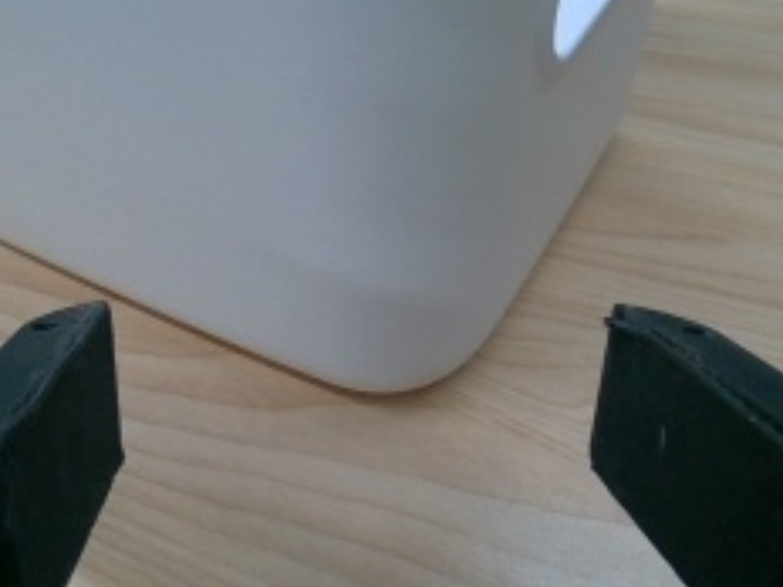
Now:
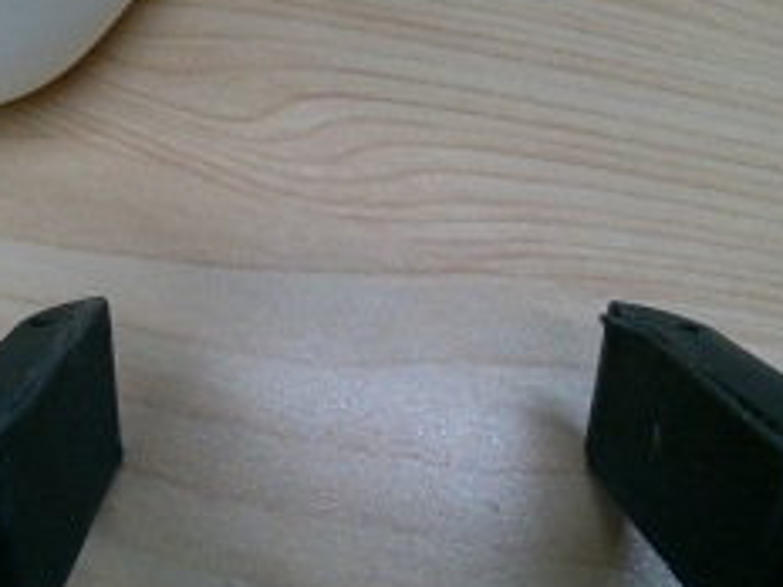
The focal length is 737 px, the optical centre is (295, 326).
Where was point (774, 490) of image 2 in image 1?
on the gripper
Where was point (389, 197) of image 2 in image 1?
hidden
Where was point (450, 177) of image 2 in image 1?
hidden
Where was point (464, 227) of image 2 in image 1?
hidden
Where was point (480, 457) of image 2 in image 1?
out of view
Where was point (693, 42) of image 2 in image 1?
out of view
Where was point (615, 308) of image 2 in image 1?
on the gripper
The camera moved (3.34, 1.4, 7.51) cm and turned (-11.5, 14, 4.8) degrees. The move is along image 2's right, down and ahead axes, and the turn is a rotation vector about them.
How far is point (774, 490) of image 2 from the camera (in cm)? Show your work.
In image 1: it moves with the camera, so can't triangulate
Depth ≈ 6.3 cm
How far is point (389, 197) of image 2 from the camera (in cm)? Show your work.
In image 1: hidden, so can't triangulate
Depth ≈ 12.8 cm
